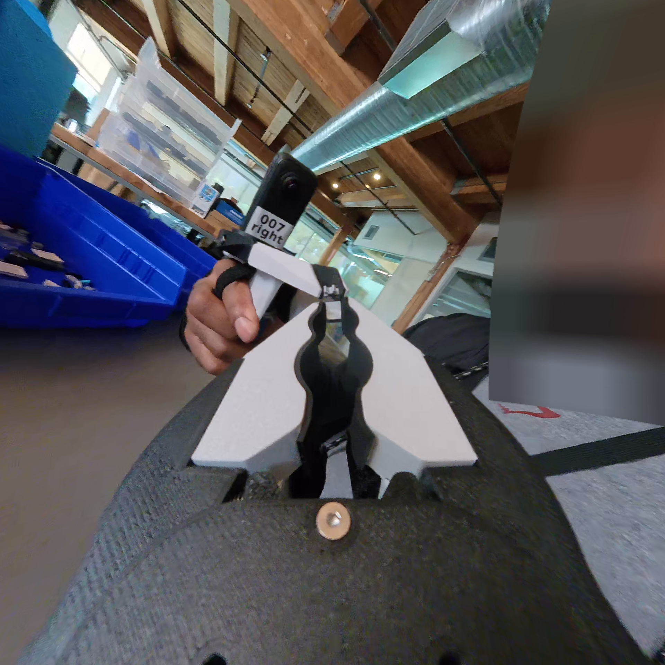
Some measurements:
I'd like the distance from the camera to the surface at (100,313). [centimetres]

29.5 centimetres

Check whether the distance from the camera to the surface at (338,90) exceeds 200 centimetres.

Yes

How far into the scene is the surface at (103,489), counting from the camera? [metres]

0.182 metres

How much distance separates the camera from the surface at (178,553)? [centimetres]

4.6 centimetres

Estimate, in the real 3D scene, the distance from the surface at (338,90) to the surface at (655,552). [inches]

163.8 inches

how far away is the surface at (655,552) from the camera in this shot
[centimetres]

14.1 centimetres

